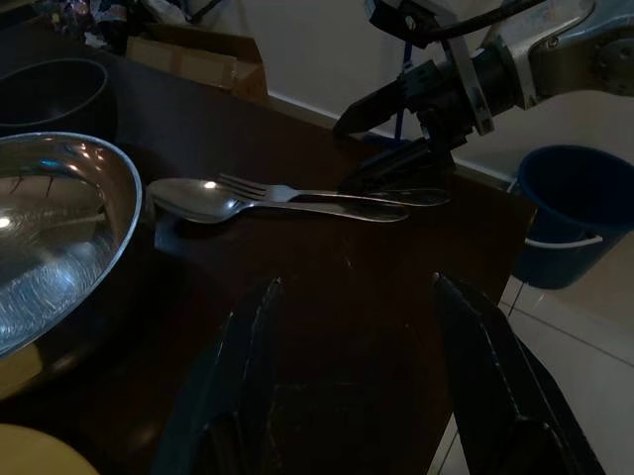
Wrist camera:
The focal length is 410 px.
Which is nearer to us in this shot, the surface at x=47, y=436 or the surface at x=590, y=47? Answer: surface at x=47, y=436
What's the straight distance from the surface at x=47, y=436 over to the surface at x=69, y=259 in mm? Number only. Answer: 96
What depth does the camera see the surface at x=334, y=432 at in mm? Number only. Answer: 195
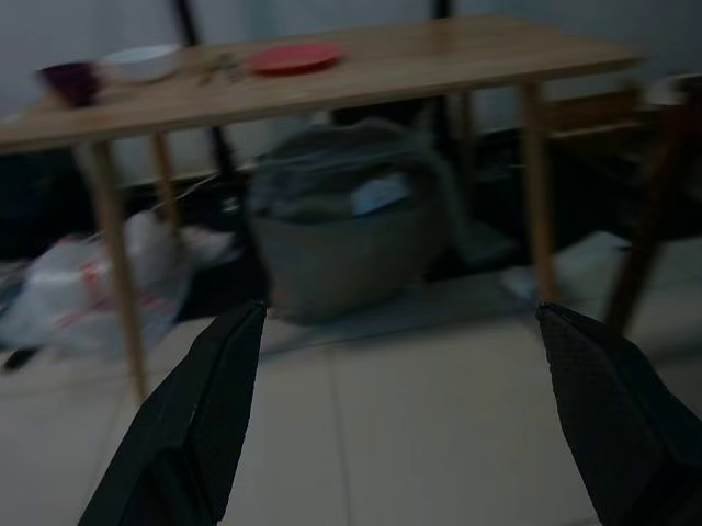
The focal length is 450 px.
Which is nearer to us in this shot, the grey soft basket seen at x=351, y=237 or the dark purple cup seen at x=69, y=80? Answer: dark purple cup
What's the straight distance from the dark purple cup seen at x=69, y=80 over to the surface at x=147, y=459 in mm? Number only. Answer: 884
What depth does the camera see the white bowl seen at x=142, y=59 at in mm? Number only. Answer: 842
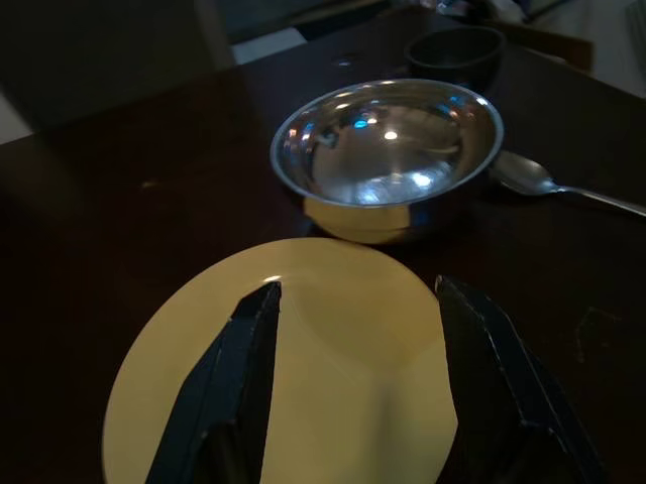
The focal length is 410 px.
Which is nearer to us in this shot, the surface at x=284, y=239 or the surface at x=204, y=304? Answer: surface at x=204, y=304
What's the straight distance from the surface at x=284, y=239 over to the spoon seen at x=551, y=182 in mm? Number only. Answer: 218
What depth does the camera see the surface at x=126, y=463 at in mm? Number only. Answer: 220
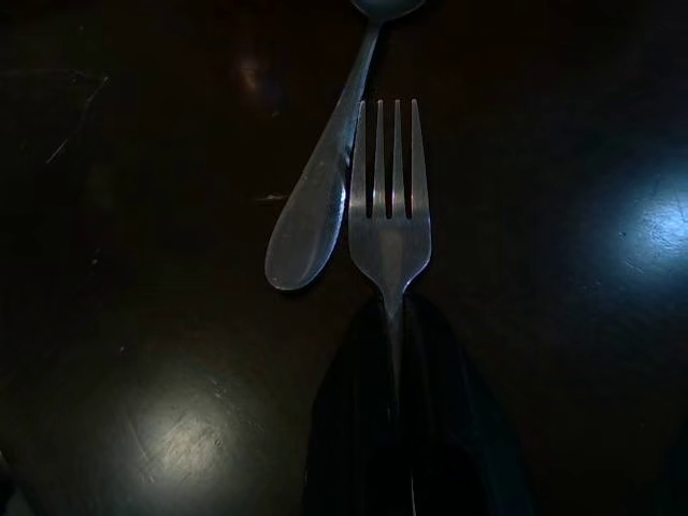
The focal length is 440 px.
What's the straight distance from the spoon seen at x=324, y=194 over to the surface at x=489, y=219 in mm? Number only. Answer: 46
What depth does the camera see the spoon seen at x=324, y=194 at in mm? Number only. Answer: 122
